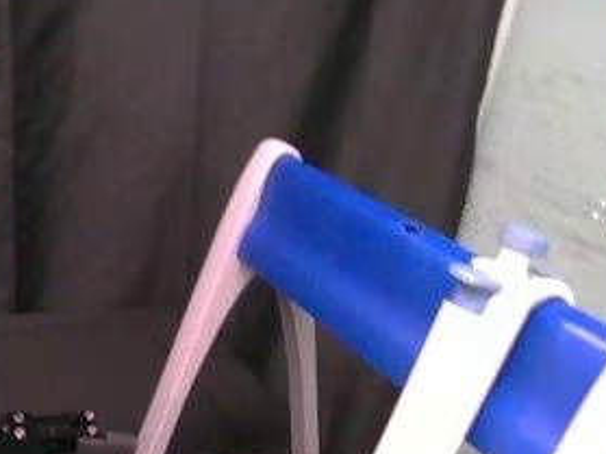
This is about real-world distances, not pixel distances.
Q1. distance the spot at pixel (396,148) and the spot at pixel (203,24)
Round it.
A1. approximately 0.25 meters

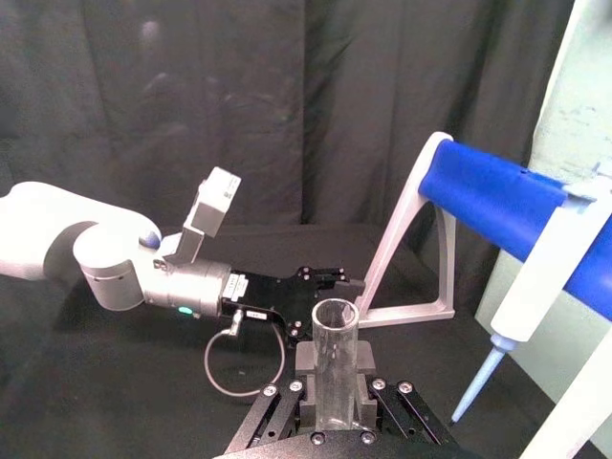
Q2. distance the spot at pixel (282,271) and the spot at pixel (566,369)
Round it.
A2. approximately 0.62 meters

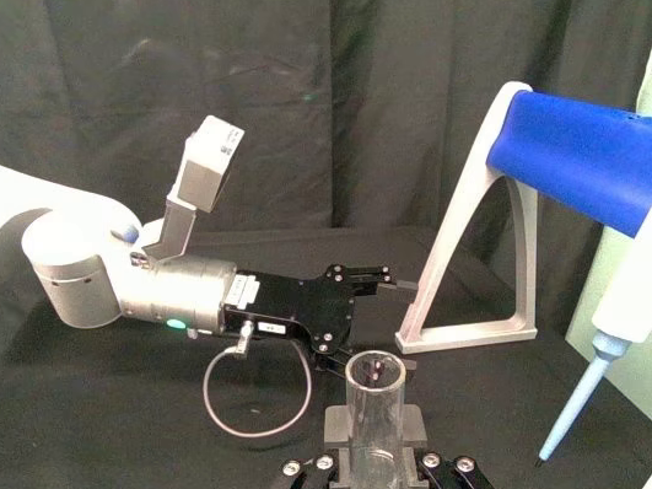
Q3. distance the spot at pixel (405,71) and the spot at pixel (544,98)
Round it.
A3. approximately 0.41 meters

